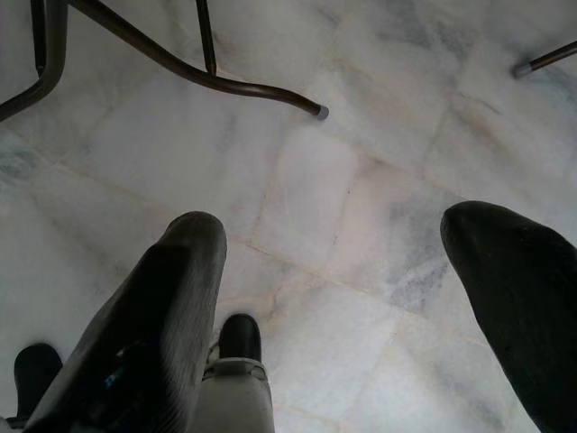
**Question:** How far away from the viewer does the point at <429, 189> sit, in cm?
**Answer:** about 71.5 cm

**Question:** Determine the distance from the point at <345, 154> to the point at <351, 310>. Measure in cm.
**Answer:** about 29.4 cm

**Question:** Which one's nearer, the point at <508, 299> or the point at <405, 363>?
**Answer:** the point at <508, 299>

